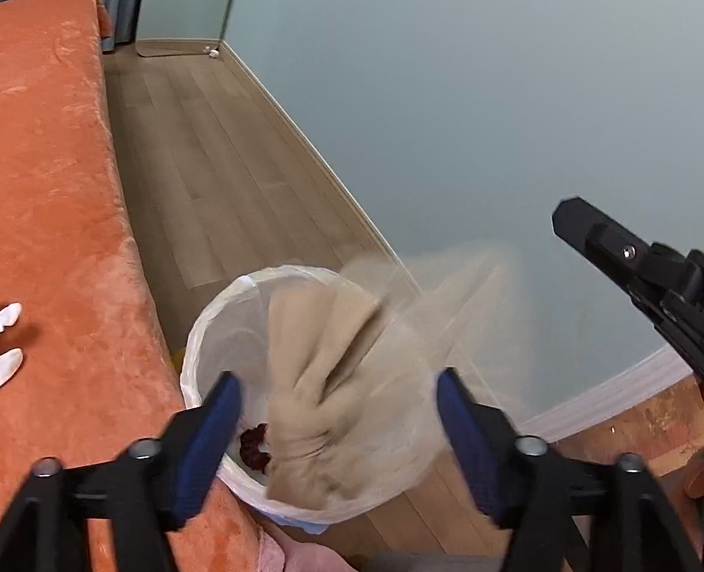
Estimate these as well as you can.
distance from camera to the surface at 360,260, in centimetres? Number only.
117.4
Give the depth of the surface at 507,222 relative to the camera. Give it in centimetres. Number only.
84.5
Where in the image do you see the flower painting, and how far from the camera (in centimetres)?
not in this picture
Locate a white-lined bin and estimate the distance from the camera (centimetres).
215,331, 32.2 centimetres
